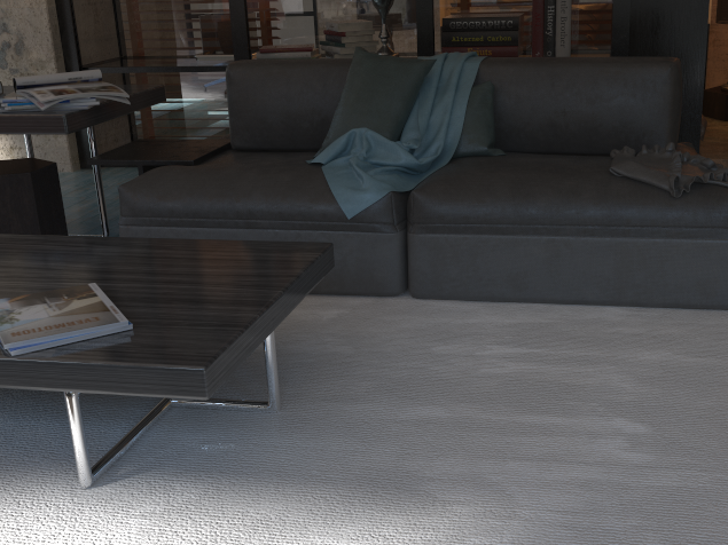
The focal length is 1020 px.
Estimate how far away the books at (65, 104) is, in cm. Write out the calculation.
Opposite edges: (0, 103), (99, 104)
Physical size: about 36.2 cm
Size in the image = sqrt((99 - 0)^2 + (104 - 103)^2) = 99 px
Distance from the camera = focal length * physical size / size in the image = 1020 * 36.2 / 99 = 373.0 cm
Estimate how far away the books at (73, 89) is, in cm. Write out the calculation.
Opposite edges: (2, 102), (129, 94)
Physical size: about 45.9 cm
Size in the image = sqrt((129 - 2)^2 + (102 - 94)^2) = 127 px
Distance from the camera = focal length * physical size / size in the image = 1020 * 45.9 / 127 = 368.6 cm
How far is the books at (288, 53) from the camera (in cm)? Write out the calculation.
Opposite edges: (256, 52), (314, 51)
Physical size: about 31.1 cm
Size in the image = sqrt((314 - 256)^2 + (52 - 51)^2) = 58 px
Distance from the camera = focal length * physical size / size in the image = 1020 * 31.1 / 58 = 546.9 cm
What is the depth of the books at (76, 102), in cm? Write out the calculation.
Opposite edges: (0, 103), (99, 104)
Physical size: about 36.1 cm
Size in the image = sqrt((99 - 0)^2 + (104 - 103)^2) = 99 px
Distance from the camera = focal length * physical size / size in the image = 1020 * 36.1 / 99 = 371.9 cm
